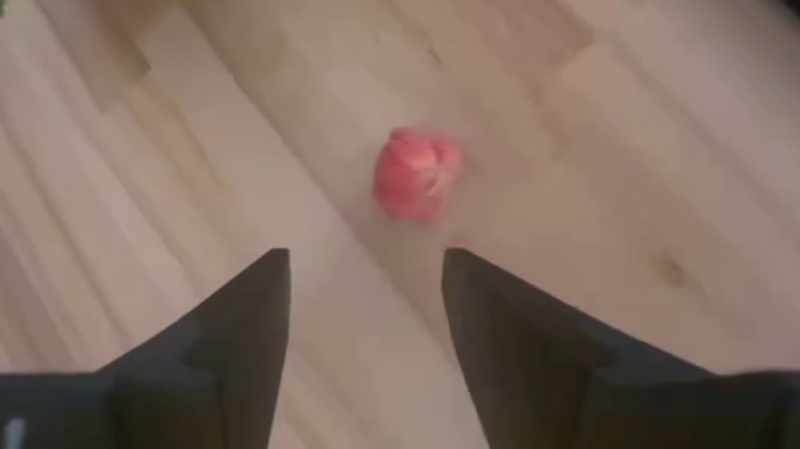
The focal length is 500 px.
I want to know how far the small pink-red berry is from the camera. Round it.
15 cm from the camera.
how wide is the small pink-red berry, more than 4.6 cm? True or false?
False.
